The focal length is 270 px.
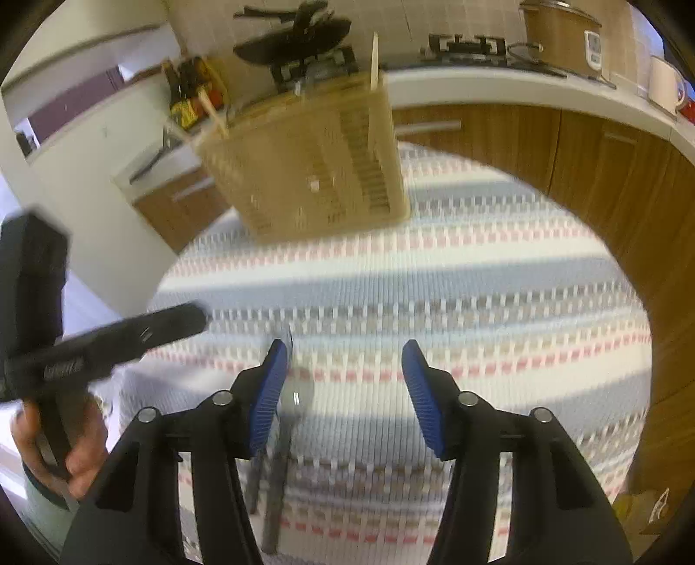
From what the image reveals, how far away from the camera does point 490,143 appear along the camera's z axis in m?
0.393

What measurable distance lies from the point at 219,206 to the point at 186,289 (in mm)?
303

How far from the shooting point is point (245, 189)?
24.0 centimetres

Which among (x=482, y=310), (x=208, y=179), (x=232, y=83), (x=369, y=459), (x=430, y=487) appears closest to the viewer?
(x=430, y=487)

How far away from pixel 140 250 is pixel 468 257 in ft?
2.360

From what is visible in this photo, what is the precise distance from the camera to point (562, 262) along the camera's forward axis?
18.9 cm

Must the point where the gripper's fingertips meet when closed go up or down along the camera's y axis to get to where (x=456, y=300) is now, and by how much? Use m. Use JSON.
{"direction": "up", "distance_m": 0.022}

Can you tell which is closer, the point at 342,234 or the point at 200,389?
the point at 200,389

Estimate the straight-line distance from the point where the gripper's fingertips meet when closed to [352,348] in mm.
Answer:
78

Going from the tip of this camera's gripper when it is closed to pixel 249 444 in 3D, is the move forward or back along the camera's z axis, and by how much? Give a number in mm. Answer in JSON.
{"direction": "back", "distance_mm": 64}

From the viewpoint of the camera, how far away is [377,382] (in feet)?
0.605

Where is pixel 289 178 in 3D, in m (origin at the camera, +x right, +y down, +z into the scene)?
(-0.051, -0.095, 0.227)

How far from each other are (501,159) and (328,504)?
57.3 cm

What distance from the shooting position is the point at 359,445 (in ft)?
0.524

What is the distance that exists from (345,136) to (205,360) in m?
0.244

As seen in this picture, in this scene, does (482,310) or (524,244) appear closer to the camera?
(482,310)

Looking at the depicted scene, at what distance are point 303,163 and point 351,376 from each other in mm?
178

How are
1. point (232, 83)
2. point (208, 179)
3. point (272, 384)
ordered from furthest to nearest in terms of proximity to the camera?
point (232, 83), point (208, 179), point (272, 384)

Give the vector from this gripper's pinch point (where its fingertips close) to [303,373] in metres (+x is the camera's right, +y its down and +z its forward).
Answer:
(-0.035, 0.036, 0.074)

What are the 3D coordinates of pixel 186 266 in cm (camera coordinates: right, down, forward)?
(-23.1, -2.4, 34.0)

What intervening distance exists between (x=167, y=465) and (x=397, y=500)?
0.144 m

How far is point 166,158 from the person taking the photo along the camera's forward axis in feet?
1.381

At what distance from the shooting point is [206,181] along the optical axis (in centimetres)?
48.3

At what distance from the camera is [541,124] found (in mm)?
335

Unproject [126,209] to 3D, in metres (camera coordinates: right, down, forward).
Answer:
(-0.555, -0.186, 0.487)

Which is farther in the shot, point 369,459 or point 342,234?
point 342,234

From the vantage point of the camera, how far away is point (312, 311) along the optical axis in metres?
0.236
